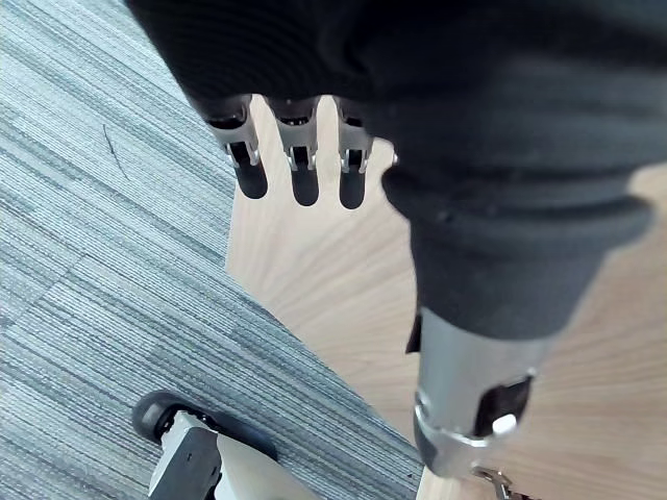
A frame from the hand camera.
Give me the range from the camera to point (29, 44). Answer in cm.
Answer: Depth: 52 centimeters.
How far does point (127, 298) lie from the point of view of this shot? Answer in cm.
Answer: I'd say 45 centimeters.
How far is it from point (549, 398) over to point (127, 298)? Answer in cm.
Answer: Roughly 50 centimeters in a straight line.
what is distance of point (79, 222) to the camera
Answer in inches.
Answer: Point (79, 222) sits about 18 inches away.
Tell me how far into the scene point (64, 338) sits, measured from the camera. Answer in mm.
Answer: The depth is 404 millimeters.
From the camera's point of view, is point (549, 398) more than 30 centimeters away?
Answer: No.
